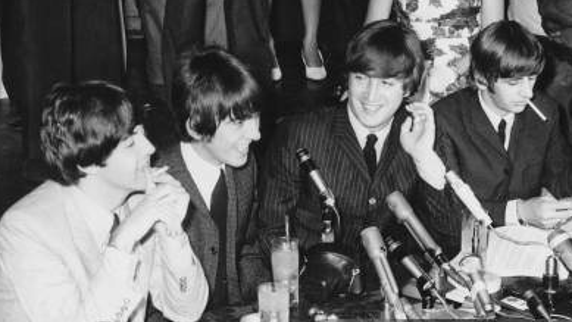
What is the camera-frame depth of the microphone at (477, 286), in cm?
231.8
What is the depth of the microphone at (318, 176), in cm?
272.1
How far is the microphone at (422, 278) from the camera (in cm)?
237.9
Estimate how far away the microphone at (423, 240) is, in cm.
231.1
